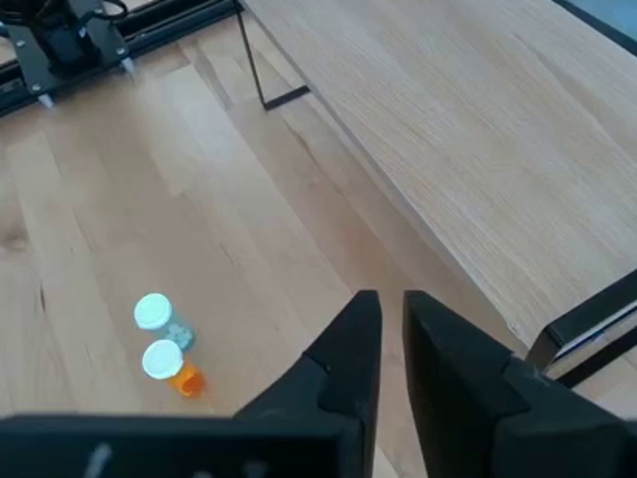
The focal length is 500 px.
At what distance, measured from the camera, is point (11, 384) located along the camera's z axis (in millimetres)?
426

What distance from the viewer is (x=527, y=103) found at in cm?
31.7

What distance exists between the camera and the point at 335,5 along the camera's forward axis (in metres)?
0.404

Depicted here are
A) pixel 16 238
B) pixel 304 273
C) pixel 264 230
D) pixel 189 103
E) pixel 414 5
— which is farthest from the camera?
pixel 189 103

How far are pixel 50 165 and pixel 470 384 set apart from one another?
60.4cm

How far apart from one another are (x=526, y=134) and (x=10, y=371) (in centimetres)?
44.9

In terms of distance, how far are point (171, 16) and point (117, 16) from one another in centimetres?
7.0

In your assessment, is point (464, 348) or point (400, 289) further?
point (400, 289)

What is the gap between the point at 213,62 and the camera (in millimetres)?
628

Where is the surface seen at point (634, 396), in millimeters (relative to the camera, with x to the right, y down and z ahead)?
(229, 114, 348)

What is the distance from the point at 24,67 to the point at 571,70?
620 millimetres

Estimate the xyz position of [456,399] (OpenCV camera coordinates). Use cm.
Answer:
(1.9, 2.2, 6.9)

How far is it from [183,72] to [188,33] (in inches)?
3.06

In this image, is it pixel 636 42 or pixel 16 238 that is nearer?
pixel 16 238

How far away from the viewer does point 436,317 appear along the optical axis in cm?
8.9

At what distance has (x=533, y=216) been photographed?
0.889 feet

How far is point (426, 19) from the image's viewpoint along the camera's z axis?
1.245 ft

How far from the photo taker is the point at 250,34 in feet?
2.141

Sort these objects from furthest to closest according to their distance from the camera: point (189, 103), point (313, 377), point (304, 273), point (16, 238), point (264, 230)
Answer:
point (189, 103) → point (16, 238) → point (264, 230) → point (304, 273) → point (313, 377)

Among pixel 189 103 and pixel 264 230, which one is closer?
pixel 264 230

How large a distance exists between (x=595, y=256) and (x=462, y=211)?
0.073 meters

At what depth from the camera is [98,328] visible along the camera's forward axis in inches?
17.45

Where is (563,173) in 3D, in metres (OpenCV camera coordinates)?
(0.144, -0.039, 0.283)
